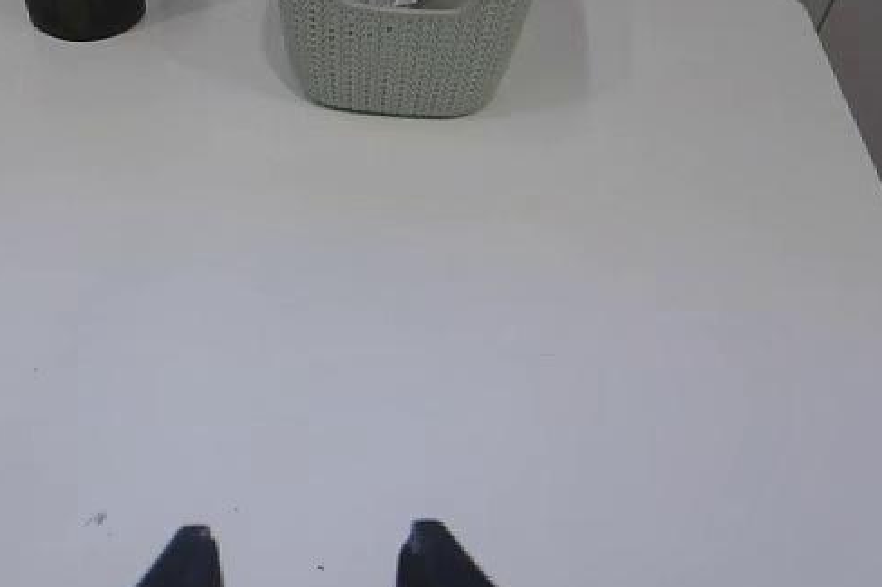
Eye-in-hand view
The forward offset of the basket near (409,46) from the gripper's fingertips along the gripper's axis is 42.2 cm.
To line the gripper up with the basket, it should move 6.7 cm right and 2.9 cm up.
